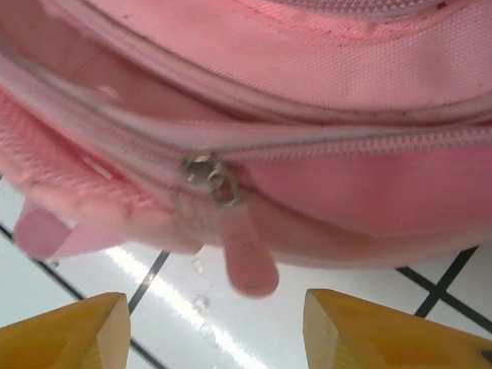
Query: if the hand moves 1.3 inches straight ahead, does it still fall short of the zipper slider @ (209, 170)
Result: No.
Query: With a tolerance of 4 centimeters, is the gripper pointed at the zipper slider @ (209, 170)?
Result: Yes.
